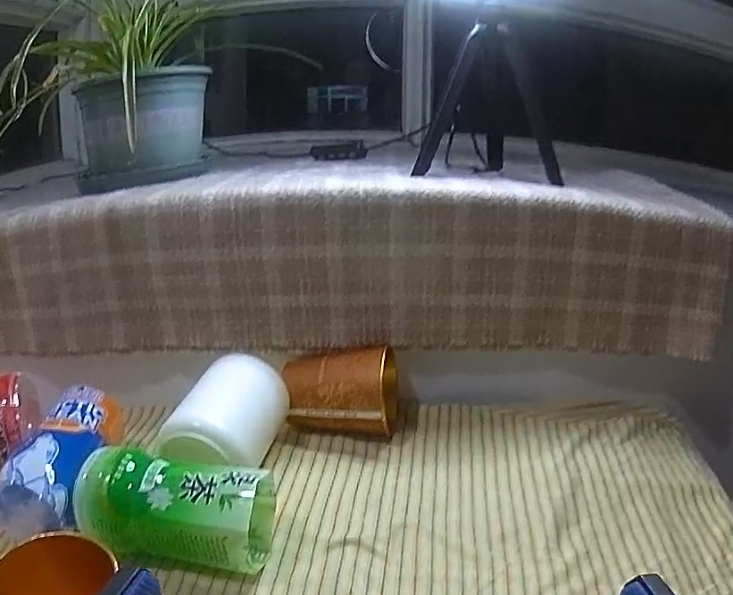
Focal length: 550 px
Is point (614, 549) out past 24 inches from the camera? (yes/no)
no
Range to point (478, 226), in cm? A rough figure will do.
roughly 41 centimetres
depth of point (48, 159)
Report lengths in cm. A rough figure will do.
roughly 104 centimetres
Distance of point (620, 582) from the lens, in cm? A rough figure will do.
roughly 27 centimetres
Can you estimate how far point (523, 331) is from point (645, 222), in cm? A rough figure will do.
roughly 14 centimetres
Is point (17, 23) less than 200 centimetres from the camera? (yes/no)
yes
